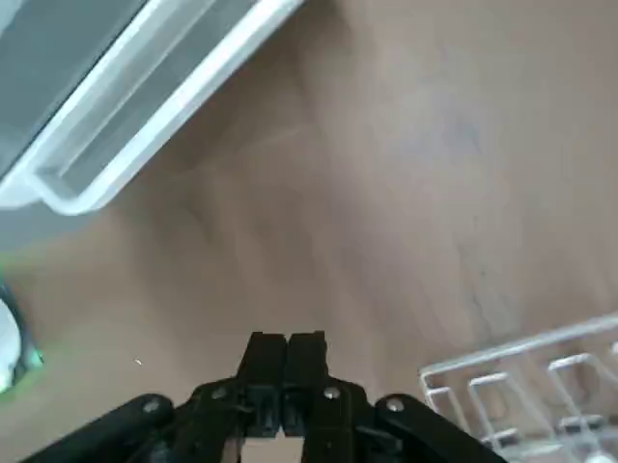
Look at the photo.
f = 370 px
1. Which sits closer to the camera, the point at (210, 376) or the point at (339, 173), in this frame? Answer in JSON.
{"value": "point at (339, 173)"}
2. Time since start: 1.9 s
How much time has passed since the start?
1.9 s have passed since the start.
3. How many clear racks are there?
Just one.
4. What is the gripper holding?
The gripper isn't holding anything.
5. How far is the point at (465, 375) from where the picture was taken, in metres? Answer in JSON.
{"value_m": 0.430}
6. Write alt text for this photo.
A closed black robot gripper above a brown surface, with a clear rack and a pale grey and white object at the edges.
